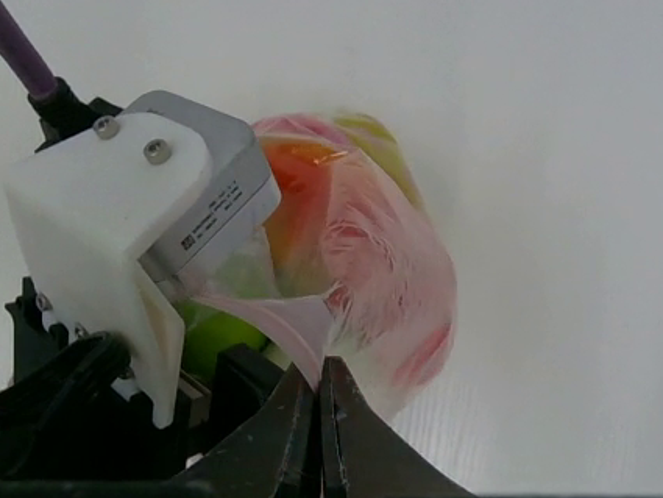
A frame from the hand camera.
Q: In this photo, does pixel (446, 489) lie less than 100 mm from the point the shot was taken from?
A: Yes
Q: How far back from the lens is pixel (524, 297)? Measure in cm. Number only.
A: 45.2
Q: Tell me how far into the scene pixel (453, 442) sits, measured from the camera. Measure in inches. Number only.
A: 16.7
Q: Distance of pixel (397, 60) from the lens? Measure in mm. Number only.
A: 478
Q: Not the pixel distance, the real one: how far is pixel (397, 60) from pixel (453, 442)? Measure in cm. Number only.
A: 28.9
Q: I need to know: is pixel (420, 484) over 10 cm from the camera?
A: No
